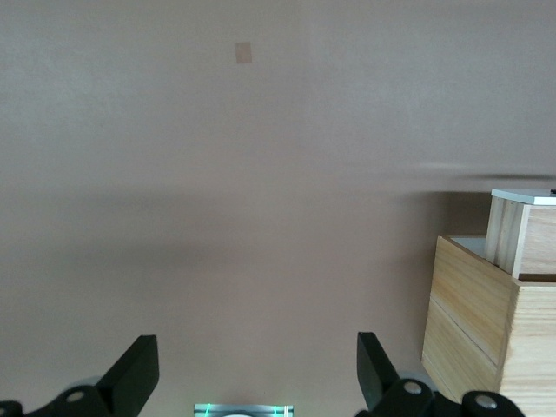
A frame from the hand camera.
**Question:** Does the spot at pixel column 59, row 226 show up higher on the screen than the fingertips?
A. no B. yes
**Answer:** B. yes

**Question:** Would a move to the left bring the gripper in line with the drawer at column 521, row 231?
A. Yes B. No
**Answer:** B. No

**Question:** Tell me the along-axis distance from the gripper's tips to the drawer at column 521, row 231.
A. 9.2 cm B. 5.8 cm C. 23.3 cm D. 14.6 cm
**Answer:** C. 23.3 cm

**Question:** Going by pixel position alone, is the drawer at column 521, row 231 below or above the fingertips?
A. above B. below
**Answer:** A. above

